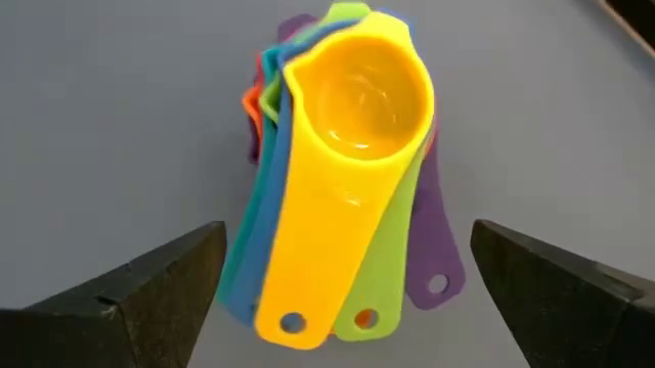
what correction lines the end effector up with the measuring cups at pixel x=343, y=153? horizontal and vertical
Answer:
Left by 0.3 cm / up by 2.3 cm.
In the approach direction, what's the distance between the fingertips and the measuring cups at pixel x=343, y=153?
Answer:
2.4 cm.
